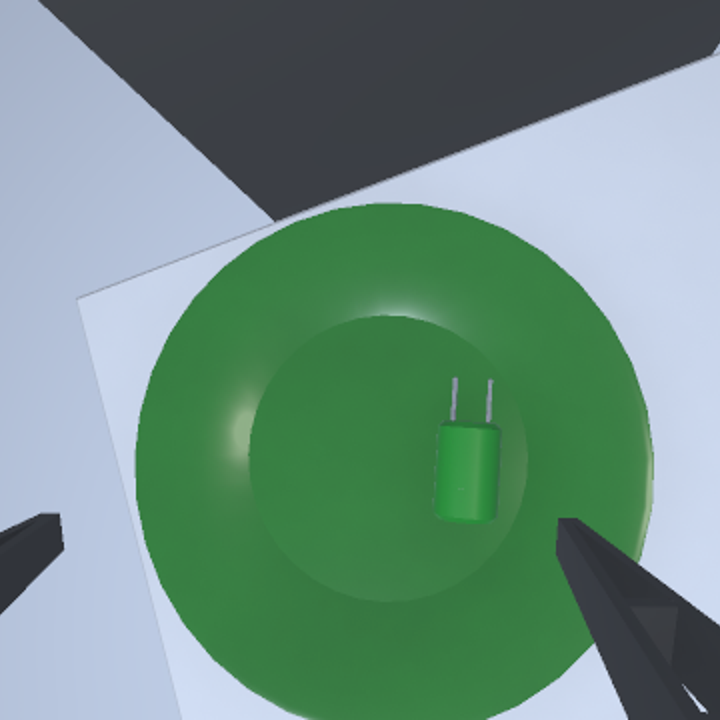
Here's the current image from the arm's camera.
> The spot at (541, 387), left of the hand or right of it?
Right, judging by the image.
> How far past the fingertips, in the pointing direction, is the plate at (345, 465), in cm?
12.2 centimeters from the fingertips.
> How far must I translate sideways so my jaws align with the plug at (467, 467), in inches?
Best guess: 1.5 inches right.
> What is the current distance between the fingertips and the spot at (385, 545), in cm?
12.9 centimeters, roughly.
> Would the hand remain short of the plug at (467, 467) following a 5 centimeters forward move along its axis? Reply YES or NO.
YES.
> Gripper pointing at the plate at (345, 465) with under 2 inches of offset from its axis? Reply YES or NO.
YES.
